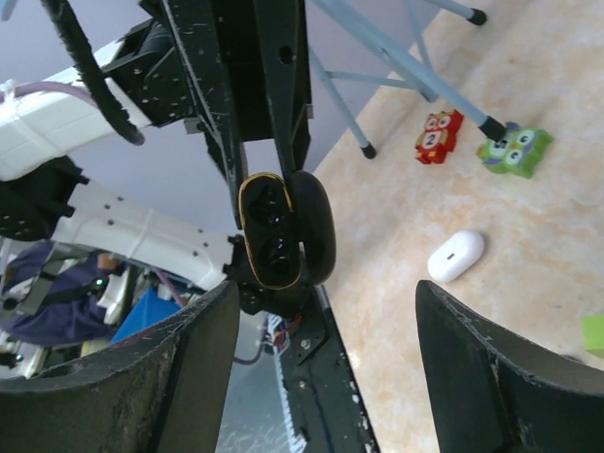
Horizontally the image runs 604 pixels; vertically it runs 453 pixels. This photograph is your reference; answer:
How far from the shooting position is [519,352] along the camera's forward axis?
3.21 inches

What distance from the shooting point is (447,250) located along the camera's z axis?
1.409 feet

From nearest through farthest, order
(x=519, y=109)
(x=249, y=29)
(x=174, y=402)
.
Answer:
(x=174, y=402) < (x=249, y=29) < (x=519, y=109)

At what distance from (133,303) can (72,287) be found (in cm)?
22.5

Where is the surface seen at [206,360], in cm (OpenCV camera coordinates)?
(-2.4, 3.5, 11.1)

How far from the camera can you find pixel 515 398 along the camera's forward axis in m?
0.07

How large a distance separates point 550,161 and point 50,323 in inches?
67.58

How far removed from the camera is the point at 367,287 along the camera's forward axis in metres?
0.55

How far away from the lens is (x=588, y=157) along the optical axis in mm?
366

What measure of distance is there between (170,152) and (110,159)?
0.344ft

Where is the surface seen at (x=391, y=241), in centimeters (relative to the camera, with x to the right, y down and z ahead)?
(11.9, 2.0, 54.7)

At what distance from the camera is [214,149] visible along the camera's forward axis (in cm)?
25.4

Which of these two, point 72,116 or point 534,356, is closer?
point 534,356

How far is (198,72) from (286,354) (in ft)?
1.63

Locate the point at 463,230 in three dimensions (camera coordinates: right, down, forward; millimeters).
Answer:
(170, 5, 429)

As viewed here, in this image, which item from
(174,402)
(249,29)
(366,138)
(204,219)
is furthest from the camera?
(204,219)

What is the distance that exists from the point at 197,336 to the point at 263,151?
0.76 m

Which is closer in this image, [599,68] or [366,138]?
[599,68]

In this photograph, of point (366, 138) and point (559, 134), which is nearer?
point (559, 134)

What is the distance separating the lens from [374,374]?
1.559ft

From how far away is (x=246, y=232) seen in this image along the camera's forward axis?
192 millimetres

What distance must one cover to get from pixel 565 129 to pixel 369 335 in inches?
12.35

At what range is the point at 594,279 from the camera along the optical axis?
320 millimetres
